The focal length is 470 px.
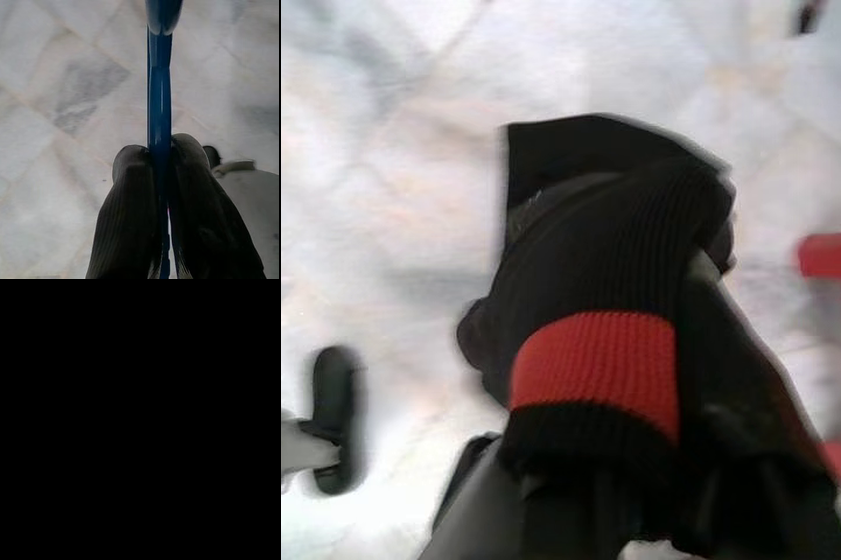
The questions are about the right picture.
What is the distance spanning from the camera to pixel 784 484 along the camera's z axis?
0.238ft

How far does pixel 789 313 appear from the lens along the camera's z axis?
0.699 m

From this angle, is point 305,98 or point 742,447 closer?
point 742,447

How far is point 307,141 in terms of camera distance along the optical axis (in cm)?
67.9

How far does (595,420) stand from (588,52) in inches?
28.55

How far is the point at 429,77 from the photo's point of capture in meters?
0.692

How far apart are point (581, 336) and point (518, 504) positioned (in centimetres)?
3.2

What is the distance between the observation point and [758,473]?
75 millimetres

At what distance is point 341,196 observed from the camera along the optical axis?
0.674 metres

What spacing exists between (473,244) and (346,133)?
24.7 centimetres

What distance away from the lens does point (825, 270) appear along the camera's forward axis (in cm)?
65.7

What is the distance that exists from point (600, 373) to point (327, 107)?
0.740 metres

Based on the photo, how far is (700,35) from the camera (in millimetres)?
716

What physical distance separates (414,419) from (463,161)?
0.372 m

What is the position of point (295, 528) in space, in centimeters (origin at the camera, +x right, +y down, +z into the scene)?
(-36.4, 33.9, 64.7)

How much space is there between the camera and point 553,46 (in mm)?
704

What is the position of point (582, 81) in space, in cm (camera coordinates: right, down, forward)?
(3.2, -29.5, 70.3)

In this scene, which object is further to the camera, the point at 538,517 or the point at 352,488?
the point at 352,488

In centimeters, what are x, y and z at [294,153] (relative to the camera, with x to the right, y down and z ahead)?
(-38.5, -18.3, 67.7)

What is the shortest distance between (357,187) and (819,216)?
68.1cm

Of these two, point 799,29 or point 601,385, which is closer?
point 601,385
